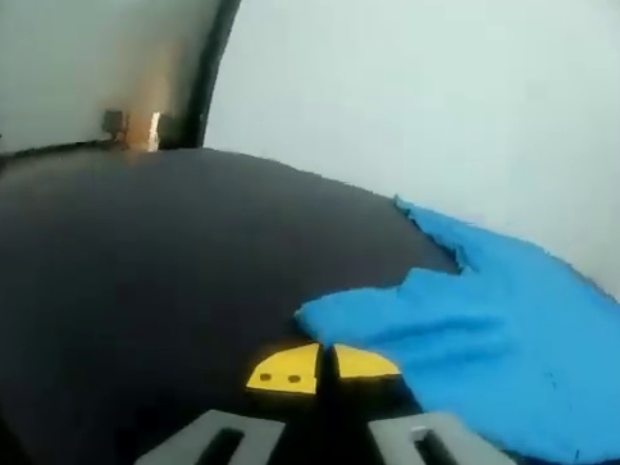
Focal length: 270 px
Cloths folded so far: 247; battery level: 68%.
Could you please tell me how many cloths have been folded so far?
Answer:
So far, 247 cloths have been folded.
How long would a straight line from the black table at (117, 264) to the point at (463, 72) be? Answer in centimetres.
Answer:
77.5 cm
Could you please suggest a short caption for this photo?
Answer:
A gripper reaches toward a rumpled blue cloth on a dark surface.
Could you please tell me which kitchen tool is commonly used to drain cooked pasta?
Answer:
A colander.
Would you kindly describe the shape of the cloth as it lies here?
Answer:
It has an irregular, crumpled shape with uneven edges.
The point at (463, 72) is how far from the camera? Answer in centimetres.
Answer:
52.7 cm
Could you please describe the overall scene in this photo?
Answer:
A bright blue cloth lies crumpled on a dark surface, with yellow-tipped gripper fingers close to it. Behind the surface is a large pale backdrop, and a blurry area with a warm glow appears at the upper left.
